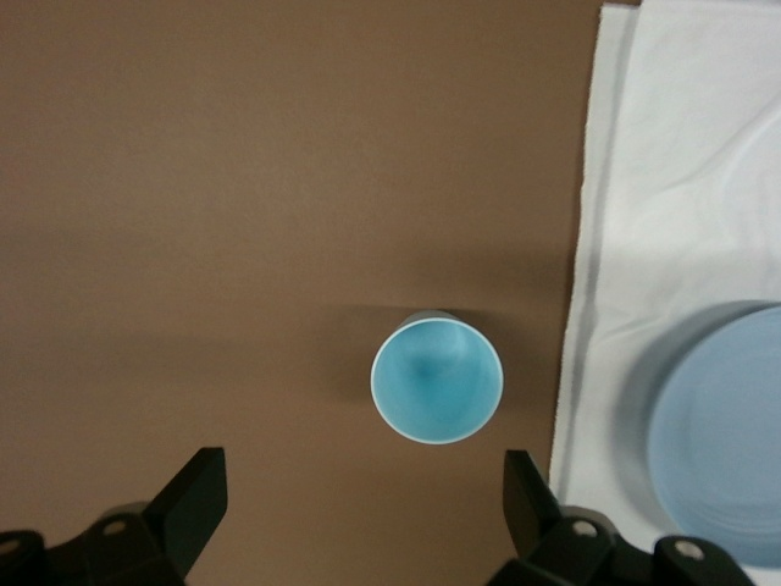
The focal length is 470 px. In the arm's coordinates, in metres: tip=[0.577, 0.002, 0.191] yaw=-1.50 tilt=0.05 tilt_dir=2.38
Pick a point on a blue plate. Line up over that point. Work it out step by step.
Blue plate: pixel (714, 434)
Spot straight below the gripper: (387, 361)
Error right in the image ~ 0.240 m
Error up in the image ~ -0.065 m
Image right, in the arm's axes = (cos(yaw), sin(yaw)) = (cos(-1.50), sin(-1.50)) = (0.071, -0.997)
Image up, in the arm's axes = (-sin(yaw), cos(yaw)) = (0.997, 0.071)
Move = error right * image right + error up * image up = 0.240 * (0.071, -0.997) + (-0.065) * (0.997, 0.071) = (-0.048, -0.244) m
Target = tip + move = (0.577, 0.002) + (-0.048, -0.244) = (0.529, -0.242) m
Length of the move = sqrt((-0.048)**2 + (-0.244)**2) = 0.249 m
Already lined up (within 0.02 m)? 0.249 >= 0.02, so no
